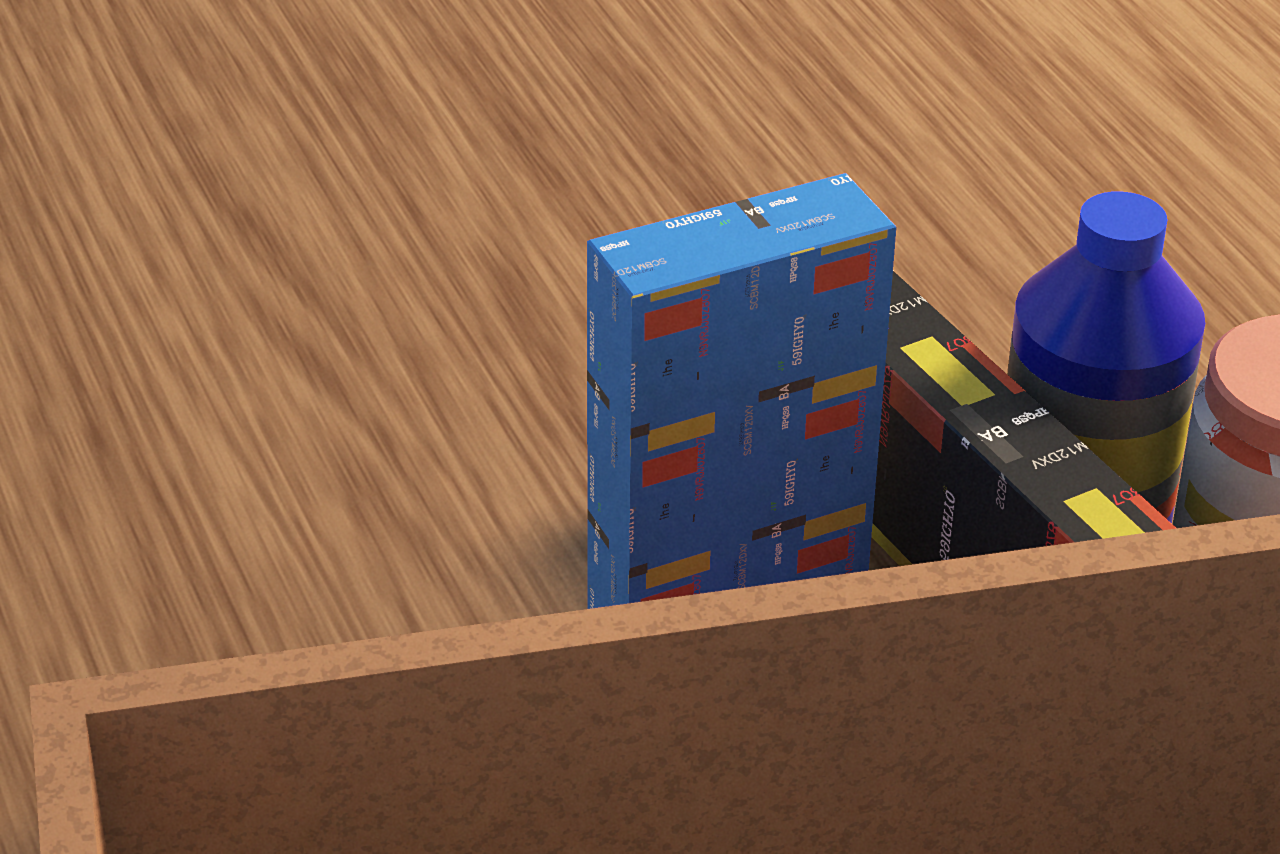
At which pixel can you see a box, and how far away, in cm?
[736,394], 93.5 cm

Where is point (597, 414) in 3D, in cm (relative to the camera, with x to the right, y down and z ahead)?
(-1.4, -0.4, 94.9)

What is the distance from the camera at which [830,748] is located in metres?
0.811

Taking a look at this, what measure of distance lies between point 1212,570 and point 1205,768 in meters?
0.082

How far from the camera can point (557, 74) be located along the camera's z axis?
1.312 metres

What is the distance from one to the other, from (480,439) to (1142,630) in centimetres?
36.3

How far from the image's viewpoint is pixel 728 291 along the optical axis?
906 mm

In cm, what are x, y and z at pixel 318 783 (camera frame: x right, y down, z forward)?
(-8.8, 9.8, 77.6)

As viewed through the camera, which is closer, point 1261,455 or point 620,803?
point 620,803

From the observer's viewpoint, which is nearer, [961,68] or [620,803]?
[620,803]

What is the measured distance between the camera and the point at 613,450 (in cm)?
94.4

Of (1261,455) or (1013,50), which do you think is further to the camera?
(1013,50)

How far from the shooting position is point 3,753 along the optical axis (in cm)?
96.7

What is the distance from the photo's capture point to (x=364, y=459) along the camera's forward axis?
3.583 feet

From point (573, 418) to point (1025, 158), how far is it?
0.273 meters

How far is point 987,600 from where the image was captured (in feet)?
2.582

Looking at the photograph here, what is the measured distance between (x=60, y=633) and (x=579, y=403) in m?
0.228

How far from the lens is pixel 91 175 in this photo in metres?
1.243
